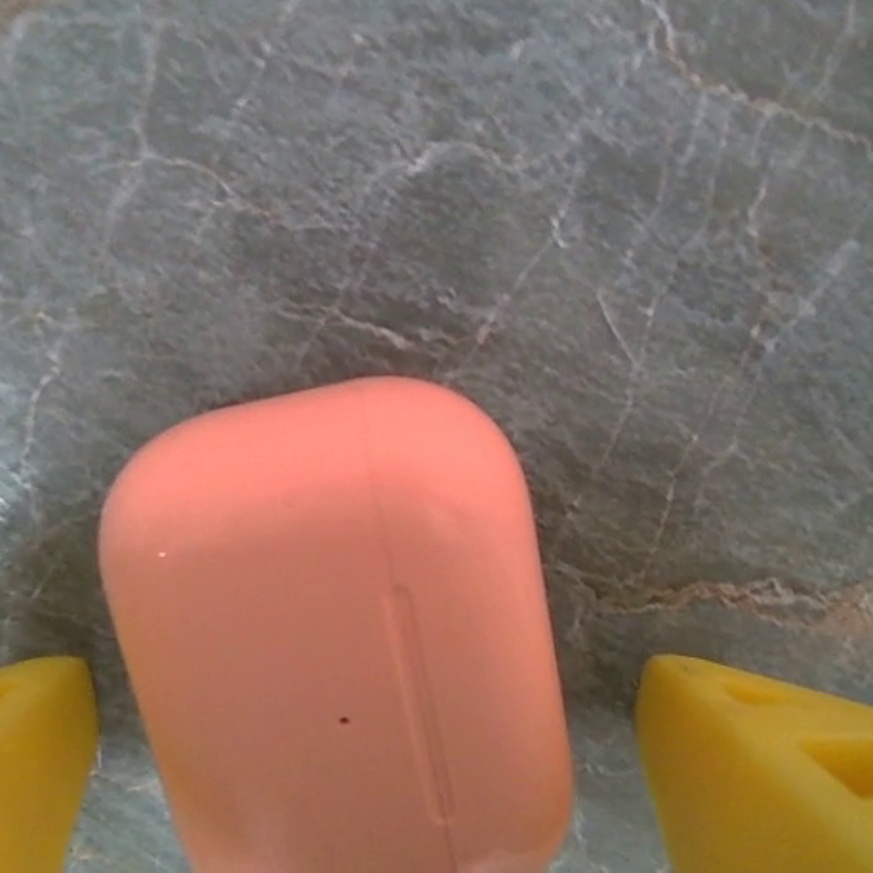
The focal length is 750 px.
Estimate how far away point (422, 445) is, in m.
0.070
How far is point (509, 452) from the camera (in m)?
0.076
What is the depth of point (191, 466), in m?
0.072
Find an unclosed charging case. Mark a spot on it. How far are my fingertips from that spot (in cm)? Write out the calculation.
Where the fingertips would meet: at (365, 689), depth: about 9.3 cm
Unclosed charging case: at (323, 567), depth: about 7.0 cm
Ahead = object depth - fingertip depth = 7.0 - 9.3 = -2.3 cm
Right of the fingertips: about -0.4 cm
Down from the fingertips: about -2.0 cm
Total distance = sqrt(ahead^2 + right^2 + down^2) = sqrt((-2.3)^2 + (-0.4)^2 + (-2.0)^2) = 3.1 cm
